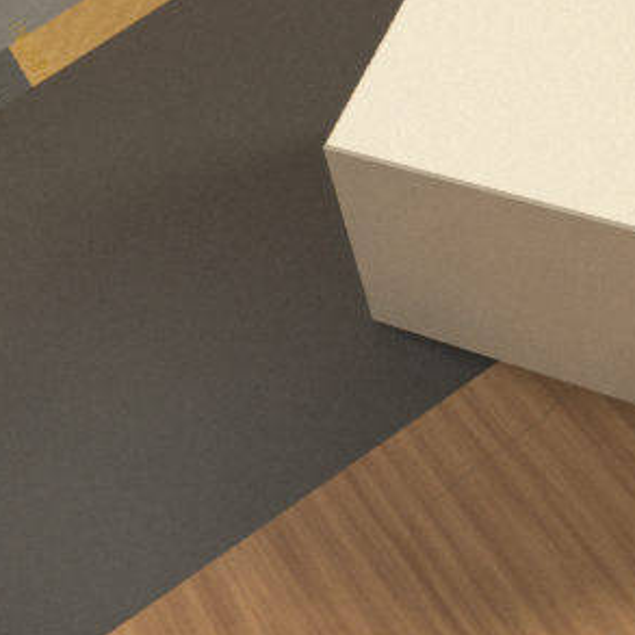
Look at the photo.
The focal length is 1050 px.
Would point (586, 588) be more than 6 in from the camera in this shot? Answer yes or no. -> Yes.
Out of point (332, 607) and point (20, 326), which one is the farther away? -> point (20, 326)
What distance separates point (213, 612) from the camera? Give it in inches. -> 10.9
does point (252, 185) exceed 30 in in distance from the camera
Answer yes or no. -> No.
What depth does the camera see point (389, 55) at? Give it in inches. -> 9.7
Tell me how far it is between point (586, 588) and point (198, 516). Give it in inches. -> 4.0
